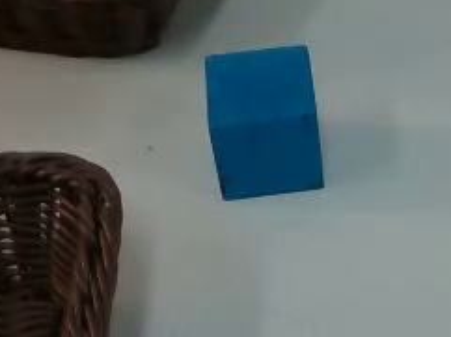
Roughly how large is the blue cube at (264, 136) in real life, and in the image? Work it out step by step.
Actual size ≈ 6.6 cm
Endpoints: (254, 50), (272, 193)
Apparent size = sqrt((272 - 254)^2 + (193 - 50)^2) = 144 px
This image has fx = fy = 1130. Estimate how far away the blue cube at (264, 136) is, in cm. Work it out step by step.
Distance = focal length * actual size / apparent size = 1130 * 6.6 / 144 = 51.8 cm
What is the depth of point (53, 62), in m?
0.606
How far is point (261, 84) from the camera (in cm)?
51.4
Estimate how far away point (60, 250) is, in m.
0.469
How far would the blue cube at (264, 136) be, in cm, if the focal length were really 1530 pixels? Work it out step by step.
Distance = focal length * actual size / apparent size = 1530 * 6.6 / 144 = 70.1 cm
